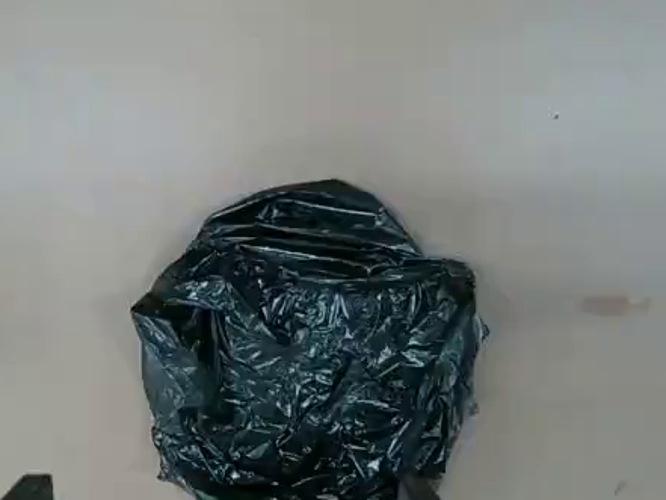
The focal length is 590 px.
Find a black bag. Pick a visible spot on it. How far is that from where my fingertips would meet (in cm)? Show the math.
Where the fingertips would meet: pixel (229, 487), depth ≈ 15.6 cm
Black bag: pixel (311, 379), depth ≈ 59.9 cm
Forward = object depth − fingertip depth = 59.9 − 15.6 = 44.3 cm
Right of the fingertips ≈ 6.0 cm
Down from the fingertips ≈ 3.4 cm
Distance = √(forward² + right² + down²) = √(44.3² + 6.0² + 3.4²) = 44.8 cm
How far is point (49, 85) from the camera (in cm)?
55.5
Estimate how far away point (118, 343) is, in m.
0.609
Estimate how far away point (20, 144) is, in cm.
56.8
